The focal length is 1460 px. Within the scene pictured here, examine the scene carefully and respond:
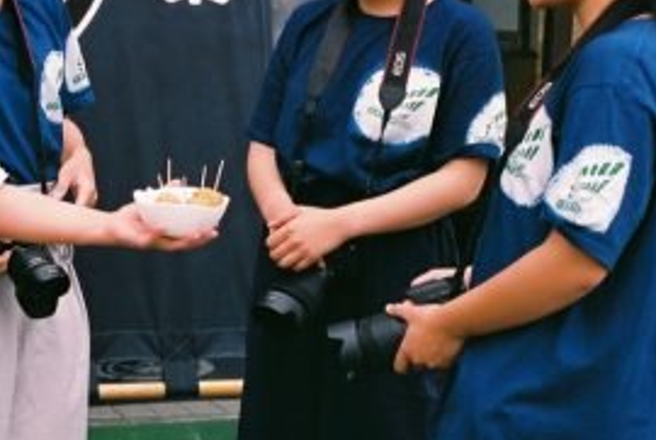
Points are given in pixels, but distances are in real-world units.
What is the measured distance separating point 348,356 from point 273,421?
2.47 ft

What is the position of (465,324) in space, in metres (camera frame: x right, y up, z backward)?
(0.24, -0.18, -2.58)

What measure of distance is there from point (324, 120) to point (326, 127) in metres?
0.02

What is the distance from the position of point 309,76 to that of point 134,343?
113cm

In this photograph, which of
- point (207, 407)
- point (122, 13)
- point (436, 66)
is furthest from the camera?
point (207, 407)

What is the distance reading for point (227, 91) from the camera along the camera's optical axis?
13.5 ft

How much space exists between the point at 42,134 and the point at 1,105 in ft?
0.44

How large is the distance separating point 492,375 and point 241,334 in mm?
1702

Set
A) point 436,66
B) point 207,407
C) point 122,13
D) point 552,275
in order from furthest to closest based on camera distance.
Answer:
1. point 207,407
2. point 122,13
3. point 436,66
4. point 552,275

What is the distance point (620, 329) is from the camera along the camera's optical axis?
8.25 feet

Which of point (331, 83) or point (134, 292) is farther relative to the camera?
point (134, 292)

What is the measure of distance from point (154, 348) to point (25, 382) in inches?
25.9

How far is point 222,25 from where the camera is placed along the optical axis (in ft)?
13.4

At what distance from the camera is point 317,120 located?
3347 millimetres

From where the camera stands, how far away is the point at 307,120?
3347mm

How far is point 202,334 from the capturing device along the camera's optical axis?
4.15 meters

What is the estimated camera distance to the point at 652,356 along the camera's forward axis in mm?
2563

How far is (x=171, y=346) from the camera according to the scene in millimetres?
4126

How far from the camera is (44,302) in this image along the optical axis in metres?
3.14

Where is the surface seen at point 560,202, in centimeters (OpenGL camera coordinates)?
(38, 3, -244)

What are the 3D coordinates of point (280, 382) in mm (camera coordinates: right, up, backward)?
(-113, -386, -3474)

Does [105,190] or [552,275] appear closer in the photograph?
[552,275]

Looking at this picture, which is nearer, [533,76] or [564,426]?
[564,426]
